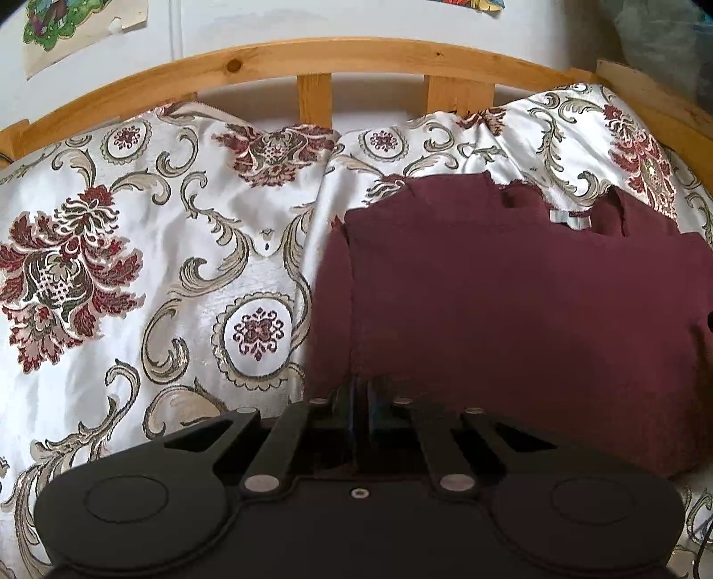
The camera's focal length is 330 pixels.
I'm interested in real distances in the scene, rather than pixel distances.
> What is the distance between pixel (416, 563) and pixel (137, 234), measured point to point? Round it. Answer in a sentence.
The real-world distance between pixel (416, 563) and pixel (137, 234) is approximately 13 inches.
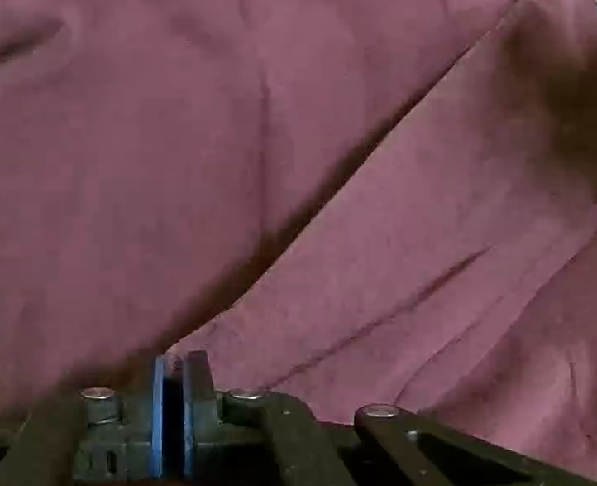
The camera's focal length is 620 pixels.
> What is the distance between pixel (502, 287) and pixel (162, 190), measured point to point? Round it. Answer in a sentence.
The real-world distance between pixel (502, 287) and pixel (162, 190) is approximately 5 inches.
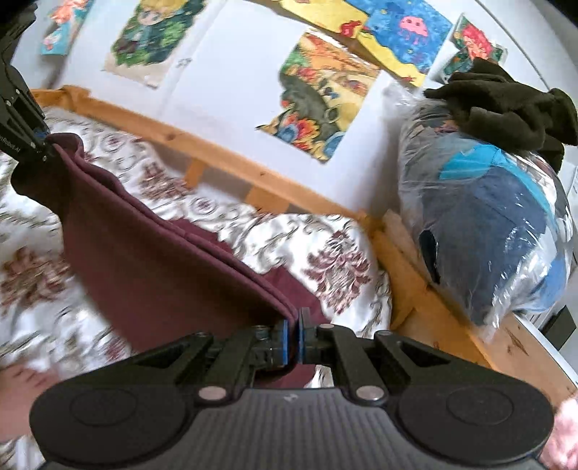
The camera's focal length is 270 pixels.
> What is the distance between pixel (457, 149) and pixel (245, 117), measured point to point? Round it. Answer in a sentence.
The real-world distance between pixel (457, 149) and pixel (245, 117) is approximately 23 inches.
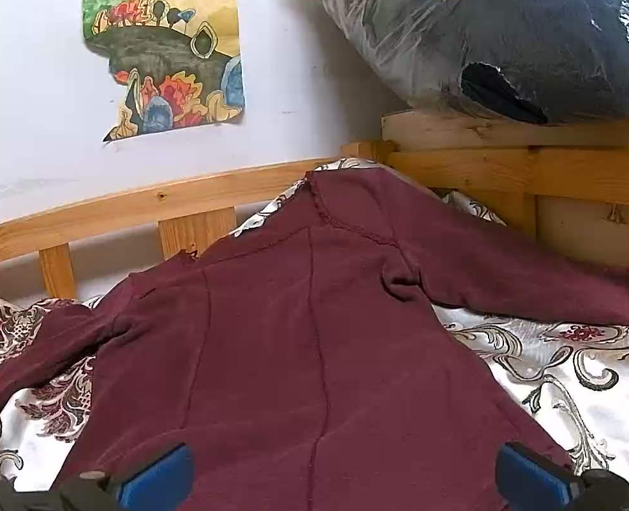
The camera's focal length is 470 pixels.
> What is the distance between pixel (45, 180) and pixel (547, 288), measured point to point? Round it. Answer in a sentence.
The real-world distance between pixel (45, 180) and pixel (547, 288) is approximately 28 inches.
